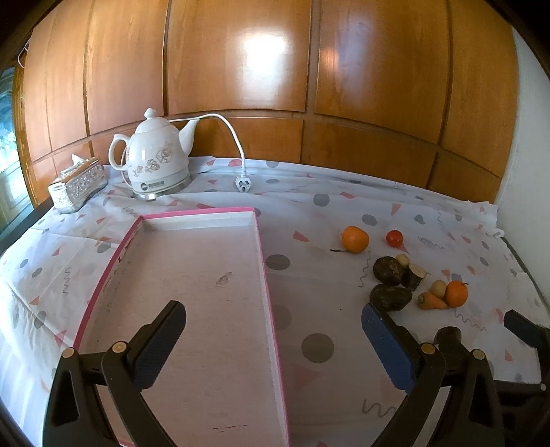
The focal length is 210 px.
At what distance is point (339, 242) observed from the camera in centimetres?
30.9

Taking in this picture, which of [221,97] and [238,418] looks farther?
[221,97]

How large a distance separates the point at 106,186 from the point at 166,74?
1.205 feet

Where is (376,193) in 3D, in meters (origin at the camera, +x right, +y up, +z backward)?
(0.246, 0.108, -0.453)

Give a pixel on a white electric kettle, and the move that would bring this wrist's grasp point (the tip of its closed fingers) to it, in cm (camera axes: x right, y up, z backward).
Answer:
(155, 162), offset (-24.0, 19.1, -23.0)

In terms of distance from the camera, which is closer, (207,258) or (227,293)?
(227,293)

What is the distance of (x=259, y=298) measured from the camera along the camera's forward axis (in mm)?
214

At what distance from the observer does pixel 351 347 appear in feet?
0.57

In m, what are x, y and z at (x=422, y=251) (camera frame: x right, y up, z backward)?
(0.265, -0.023, -0.306)

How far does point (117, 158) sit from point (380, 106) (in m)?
0.81

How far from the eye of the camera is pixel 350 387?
0.14 m

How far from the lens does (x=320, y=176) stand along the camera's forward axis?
0.50 m

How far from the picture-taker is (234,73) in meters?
0.39

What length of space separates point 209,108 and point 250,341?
525 mm

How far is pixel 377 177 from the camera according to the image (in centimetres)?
50.8

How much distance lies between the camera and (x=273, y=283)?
234 mm

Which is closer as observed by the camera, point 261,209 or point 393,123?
point 261,209

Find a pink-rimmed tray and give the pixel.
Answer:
(256, 241)

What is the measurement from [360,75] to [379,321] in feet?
1.74

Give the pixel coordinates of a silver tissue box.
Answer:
(77, 184)
